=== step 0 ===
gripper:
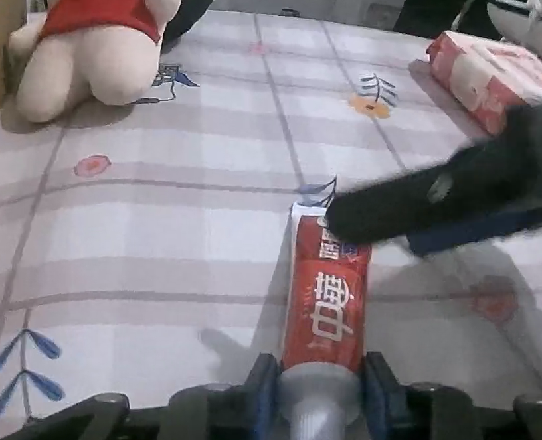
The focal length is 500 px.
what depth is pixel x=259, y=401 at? 0.104 m.
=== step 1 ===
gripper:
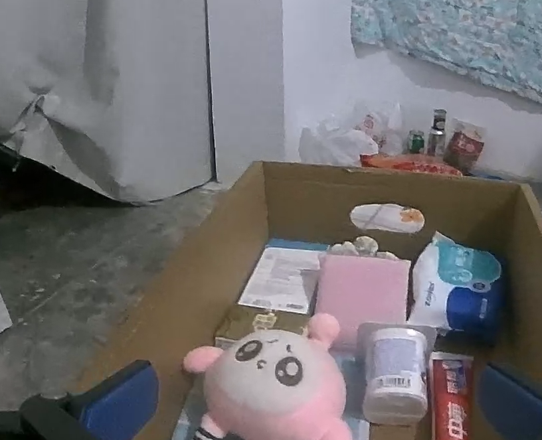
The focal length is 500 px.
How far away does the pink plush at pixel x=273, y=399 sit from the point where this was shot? 0.298 m.
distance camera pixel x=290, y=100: 1.543 m.
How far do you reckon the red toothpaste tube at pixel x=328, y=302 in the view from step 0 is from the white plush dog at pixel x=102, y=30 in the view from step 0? 0.234 m.
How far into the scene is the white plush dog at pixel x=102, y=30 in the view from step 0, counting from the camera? 0.286 m.
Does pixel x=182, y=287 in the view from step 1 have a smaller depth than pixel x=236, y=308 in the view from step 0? Nope.
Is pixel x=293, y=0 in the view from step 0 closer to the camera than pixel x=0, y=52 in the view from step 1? Nope.
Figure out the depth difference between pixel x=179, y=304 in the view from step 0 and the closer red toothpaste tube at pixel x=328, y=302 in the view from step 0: 0.045 m.
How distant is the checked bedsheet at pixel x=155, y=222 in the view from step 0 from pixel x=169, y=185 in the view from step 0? 0.029 m.
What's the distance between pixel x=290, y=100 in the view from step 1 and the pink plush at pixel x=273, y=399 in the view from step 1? 1.338 m.
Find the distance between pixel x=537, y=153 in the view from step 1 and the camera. 1.674 m.
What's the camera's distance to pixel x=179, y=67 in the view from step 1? 1.475 m.
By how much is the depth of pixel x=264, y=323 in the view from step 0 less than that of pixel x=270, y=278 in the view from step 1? 0.306 m.
